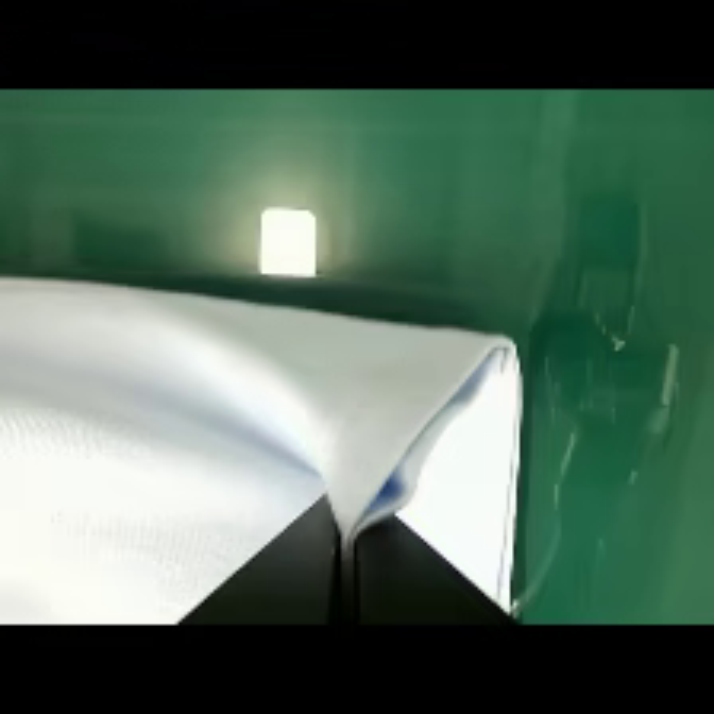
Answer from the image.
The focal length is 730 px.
Prompt: Please tell me the depth of the spot at <377, 597> as seen from the camera. I need it in centimetres.
Response: 11.7 centimeters

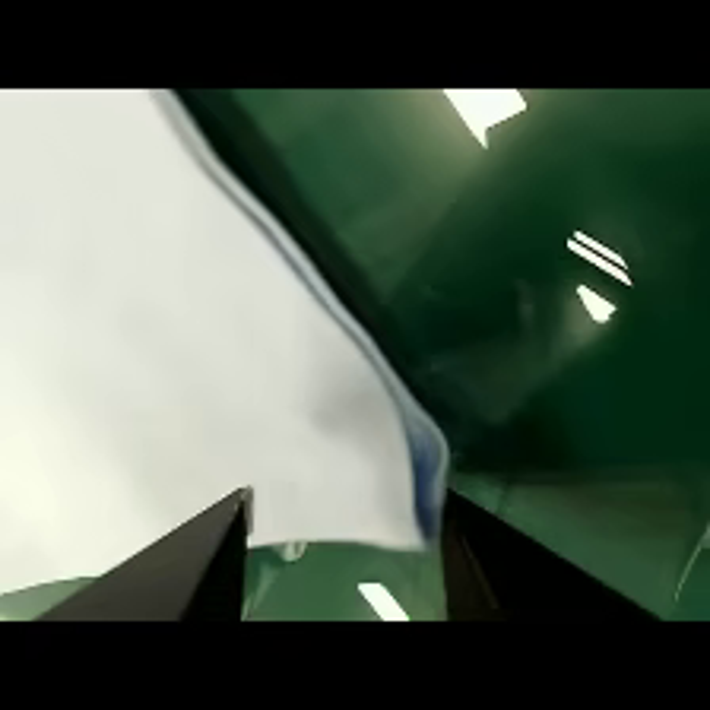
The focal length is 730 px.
Prompt: Please tell me the depth of the spot at <632, 217> as seen from the camera. I need it in centimetres.
Response: 13.4 centimeters

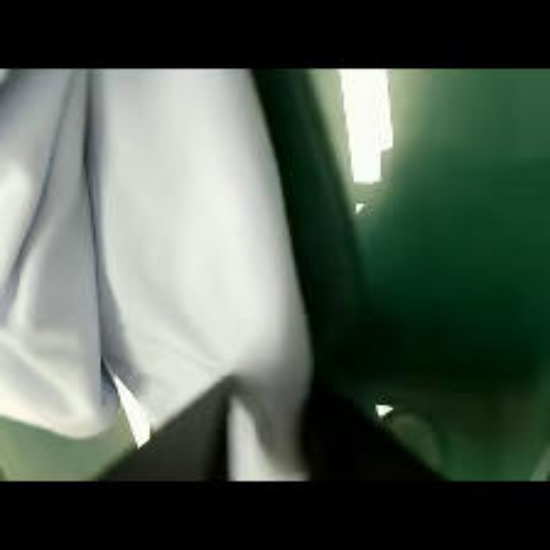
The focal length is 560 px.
Prompt: Please tell me the depth of the spot at <190, 426> as seen from the camera. I need it in centimetres.
Response: 12.9 centimeters

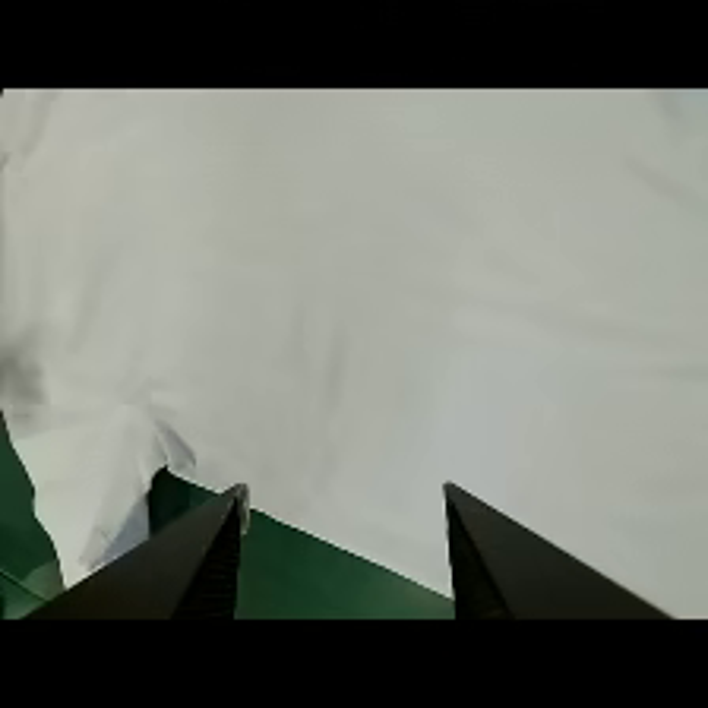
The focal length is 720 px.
Prompt: Please tell me the depth of the spot at <396, 165> as seen from the camera. I need it in centimetres.
Response: 40.1 centimeters

